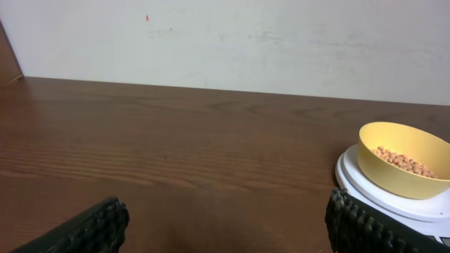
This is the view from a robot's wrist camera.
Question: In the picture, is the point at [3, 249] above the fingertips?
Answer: No.

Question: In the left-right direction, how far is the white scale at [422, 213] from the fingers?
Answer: Roughly 22.5 centimetres to the right.

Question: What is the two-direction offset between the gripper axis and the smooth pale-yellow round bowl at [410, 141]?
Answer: You'd move 26.6 centimetres to the right and 9.1 centimetres down.

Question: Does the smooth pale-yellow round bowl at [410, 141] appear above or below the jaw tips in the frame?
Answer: The smooth pale-yellow round bowl at [410, 141] appears above the jaw tips in the frame.

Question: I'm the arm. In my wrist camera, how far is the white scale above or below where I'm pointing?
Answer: A correction of 13.1 centimetres down.

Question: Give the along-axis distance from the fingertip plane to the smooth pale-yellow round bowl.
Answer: 21.6 centimetres along the approach axis.

